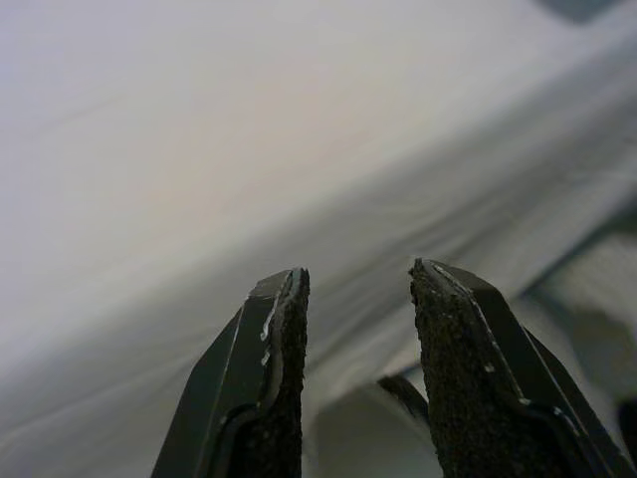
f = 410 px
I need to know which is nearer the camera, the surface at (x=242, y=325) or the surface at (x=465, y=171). the surface at (x=242, y=325)
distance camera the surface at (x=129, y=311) around 17.5 cm
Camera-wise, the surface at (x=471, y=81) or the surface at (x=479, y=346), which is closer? the surface at (x=479, y=346)
